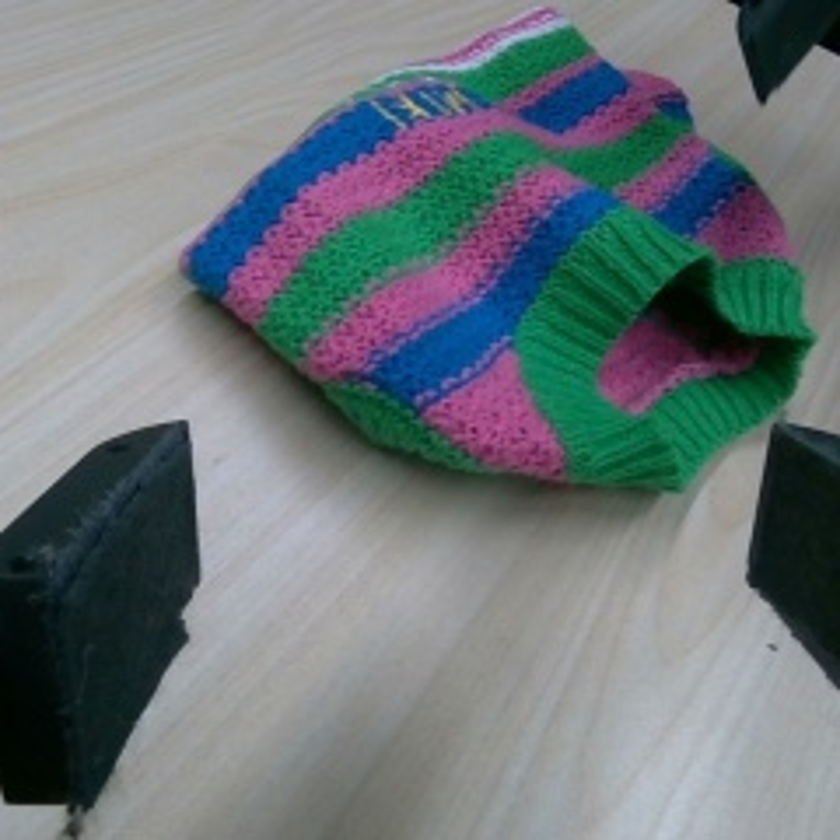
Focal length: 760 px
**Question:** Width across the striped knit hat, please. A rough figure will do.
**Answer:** About 0.13 meters.

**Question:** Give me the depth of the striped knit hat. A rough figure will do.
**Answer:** About 0.18 meters.

